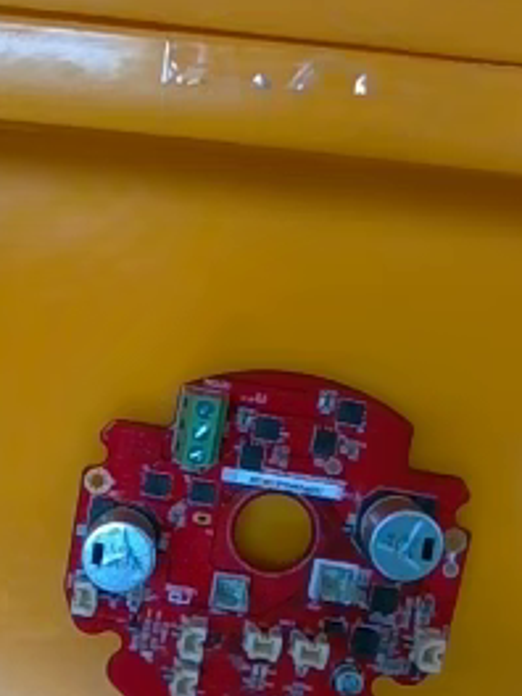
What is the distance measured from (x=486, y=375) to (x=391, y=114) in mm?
93

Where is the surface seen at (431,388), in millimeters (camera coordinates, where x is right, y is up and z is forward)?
(39, -10, 241)

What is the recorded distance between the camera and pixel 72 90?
0.161 m

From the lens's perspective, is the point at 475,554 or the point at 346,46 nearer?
the point at 346,46

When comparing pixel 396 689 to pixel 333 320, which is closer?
pixel 333 320

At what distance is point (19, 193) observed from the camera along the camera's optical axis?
0.227 meters

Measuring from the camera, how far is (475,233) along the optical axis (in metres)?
0.233

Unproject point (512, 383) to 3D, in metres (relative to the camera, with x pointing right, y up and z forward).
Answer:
(0.057, -0.009, 0.242)

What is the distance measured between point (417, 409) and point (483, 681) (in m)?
0.075

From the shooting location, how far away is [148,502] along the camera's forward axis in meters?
0.237

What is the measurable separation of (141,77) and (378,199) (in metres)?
0.082

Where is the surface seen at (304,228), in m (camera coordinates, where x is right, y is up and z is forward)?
(0.009, 0.026, 0.231)

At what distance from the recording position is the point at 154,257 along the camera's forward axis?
231 mm

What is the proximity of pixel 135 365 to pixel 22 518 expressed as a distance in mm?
48

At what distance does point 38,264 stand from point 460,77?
106 millimetres

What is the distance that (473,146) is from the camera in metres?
0.166

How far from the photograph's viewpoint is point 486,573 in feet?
0.829

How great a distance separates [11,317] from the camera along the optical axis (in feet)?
0.766

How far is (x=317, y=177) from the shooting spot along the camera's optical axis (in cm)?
22.9

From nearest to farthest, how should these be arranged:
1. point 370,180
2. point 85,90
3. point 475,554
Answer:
point 85,90
point 370,180
point 475,554

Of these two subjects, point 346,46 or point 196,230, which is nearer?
point 346,46

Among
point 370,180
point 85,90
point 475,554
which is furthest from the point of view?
point 475,554

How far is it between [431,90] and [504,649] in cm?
15.2
